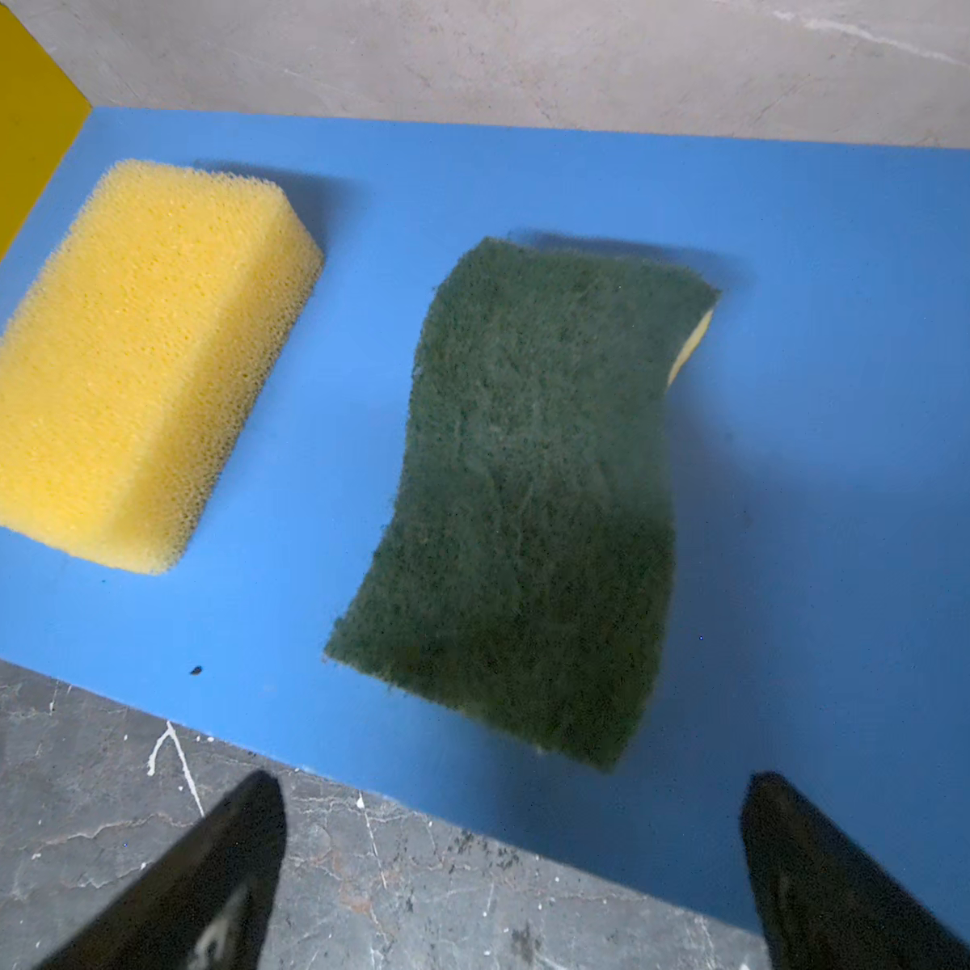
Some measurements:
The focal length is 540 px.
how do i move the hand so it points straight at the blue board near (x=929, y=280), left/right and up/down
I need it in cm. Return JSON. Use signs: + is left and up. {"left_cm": -11.6, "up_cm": 6.7}
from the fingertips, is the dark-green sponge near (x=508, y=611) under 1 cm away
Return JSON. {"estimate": false}
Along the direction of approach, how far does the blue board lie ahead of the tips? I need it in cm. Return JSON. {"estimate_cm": 9.4}
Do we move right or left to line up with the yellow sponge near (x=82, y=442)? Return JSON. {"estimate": "left"}
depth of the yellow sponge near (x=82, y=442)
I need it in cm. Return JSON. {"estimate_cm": 14.4}
